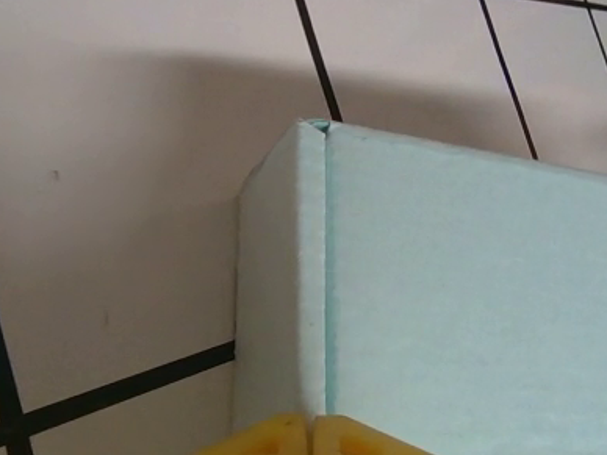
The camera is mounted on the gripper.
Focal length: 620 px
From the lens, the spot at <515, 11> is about 258 mm away.
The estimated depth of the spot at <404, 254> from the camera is 120 mm.
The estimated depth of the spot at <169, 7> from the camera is 147 mm.
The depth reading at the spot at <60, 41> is 128 mm.
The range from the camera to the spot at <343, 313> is 112 mm.
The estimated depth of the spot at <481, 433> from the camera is 120 mm.
